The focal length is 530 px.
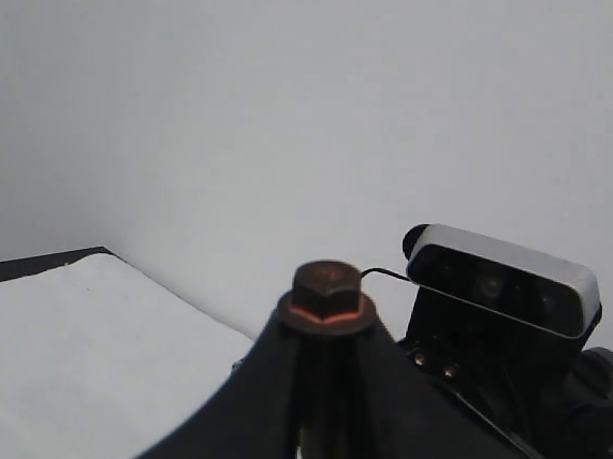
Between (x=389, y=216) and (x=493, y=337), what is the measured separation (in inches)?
15.33

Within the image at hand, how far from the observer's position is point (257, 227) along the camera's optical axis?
2.309 feet

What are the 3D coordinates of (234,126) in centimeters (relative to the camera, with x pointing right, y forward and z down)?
(-9.3, 68.0, -13.4)

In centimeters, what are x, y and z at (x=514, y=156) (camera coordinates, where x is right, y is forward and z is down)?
(22.2, 56.1, -7.9)

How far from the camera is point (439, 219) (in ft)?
2.00

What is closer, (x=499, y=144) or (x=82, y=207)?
(x=499, y=144)

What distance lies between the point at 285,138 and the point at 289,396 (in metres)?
0.59

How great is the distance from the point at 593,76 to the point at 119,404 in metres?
0.56

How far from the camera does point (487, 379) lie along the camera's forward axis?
0.807ft

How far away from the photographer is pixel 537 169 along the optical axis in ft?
1.82

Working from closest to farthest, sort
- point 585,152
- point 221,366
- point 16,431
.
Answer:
point 16,431 → point 585,152 → point 221,366

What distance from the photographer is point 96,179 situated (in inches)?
30.97

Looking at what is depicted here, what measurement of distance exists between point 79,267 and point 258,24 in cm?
41.4

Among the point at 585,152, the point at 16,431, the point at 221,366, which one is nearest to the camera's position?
the point at 16,431

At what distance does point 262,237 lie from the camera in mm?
704

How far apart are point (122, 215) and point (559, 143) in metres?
0.59

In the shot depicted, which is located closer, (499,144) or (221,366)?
(499,144)

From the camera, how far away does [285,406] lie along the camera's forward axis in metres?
0.08

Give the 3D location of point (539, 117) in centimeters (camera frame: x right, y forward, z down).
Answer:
(24.1, 54.2, -11.6)

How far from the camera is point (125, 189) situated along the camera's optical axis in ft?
2.53

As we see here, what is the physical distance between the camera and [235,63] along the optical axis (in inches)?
25.91

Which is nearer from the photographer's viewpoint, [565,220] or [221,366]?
[565,220]

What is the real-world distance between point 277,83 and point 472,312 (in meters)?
0.47
